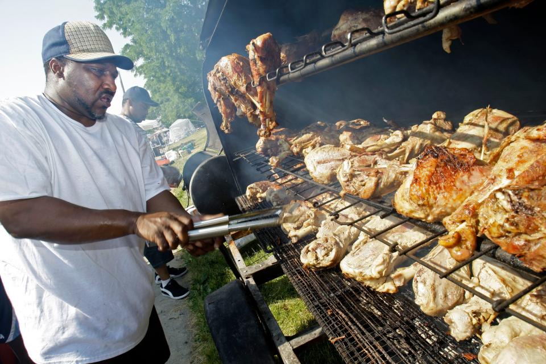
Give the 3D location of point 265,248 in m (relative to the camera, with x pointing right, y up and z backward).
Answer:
(-0.07, -0.69, -2.95)

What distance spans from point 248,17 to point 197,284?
4.52 m

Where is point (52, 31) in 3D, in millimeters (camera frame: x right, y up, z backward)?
(-1682, 1145, -2170)

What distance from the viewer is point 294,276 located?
8.18 ft

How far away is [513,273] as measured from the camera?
5.34 ft

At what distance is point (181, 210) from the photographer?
2.71 metres

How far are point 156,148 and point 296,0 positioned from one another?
29030 mm

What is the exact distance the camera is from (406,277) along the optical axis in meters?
1.99

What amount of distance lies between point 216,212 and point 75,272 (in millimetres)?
3455

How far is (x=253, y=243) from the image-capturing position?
552cm

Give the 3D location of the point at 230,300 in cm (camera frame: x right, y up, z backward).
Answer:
(-46, -129, -313)

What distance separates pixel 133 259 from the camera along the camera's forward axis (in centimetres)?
250

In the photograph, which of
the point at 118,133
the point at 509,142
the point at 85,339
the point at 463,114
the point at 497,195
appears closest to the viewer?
the point at 497,195

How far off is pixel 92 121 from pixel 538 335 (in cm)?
313

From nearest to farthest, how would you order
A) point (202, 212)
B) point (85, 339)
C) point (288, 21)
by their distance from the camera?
point (85, 339) < point (288, 21) < point (202, 212)

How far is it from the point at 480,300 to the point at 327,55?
178 cm

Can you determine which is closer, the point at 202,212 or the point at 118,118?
the point at 118,118

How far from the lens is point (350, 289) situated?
218 cm

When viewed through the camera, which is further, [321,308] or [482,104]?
[482,104]

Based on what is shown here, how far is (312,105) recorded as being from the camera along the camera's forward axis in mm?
4930

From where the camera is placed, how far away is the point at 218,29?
4211 mm

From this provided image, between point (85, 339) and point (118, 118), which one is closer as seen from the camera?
point (85, 339)

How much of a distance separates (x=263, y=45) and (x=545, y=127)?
2640 mm
